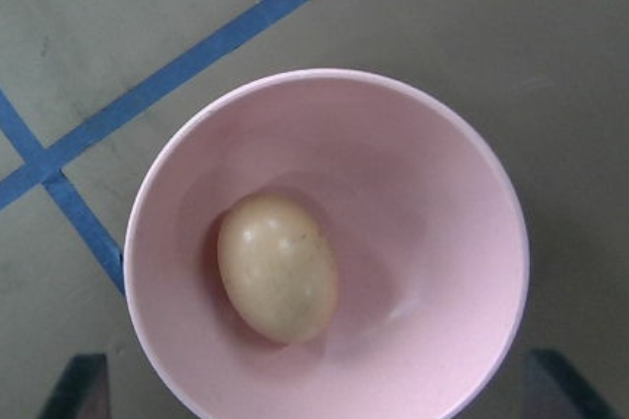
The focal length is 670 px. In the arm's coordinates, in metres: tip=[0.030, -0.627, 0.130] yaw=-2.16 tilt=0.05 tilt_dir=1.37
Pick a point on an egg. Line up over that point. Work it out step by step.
Egg: pixel (279, 267)
Spot straight below the gripper: (302, 253)
Offset right in the picture ≈ -0.008 m
Offset up in the picture ≈ -0.006 m
Picture right, in the arm's axes = (cos(yaw), sin(yaw)) = (cos(-2.16), sin(-2.16)) = (-0.556, -0.831)
Picture up, in the arm's axes = (-sin(yaw), cos(yaw)) = (0.831, -0.556)
Move = offset right * picture right + offset up * picture up = -0.008 * (-0.556, -0.831) + (-0.006) * (0.831, -0.556) = (-0.001, 0.010) m
Target = tip + move = (0.030, -0.627) + (-0.001, 0.010) = (0.029, -0.617) m
Distance to move = sqrt((-0.001)^2 + 0.010^2) = 0.010 m
Already lined up (within 0.02 m)? 0.010 < 0.02, so yes
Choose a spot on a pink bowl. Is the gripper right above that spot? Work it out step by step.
Pink bowl: pixel (473, 212)
Spot straight below the gripper: (302, 253)
Offset right in the picture ≈ 0.060 m
Offset up in the picture ≈ 0.017 m
Picture right, in the arm's axes = (cos(yaw), sin(yaw)) = (cos(-2.16), sin(-2.16)) = (-0.556, -0.831)
Picture up, in the arm's axes = (-sin(yaw), cos(yaw)) = (0.831, -0.556)
Move = offset right * picture right + offset up * picture up = 0.060 * (-0.556, -0.831) + 0.017 * (0.831, -0.556) = (-0.019, -0.059) m
Target = tip + move = (0.030, -0.627) + (-0.019, -0.059) = (0.011, -0.686) m
Distance to move = sqrt((-0.019)^2 + (-0.059)^2) = 0.062 m
Lined up (within 0.02 m)? 0.062 >= 0.02, so no
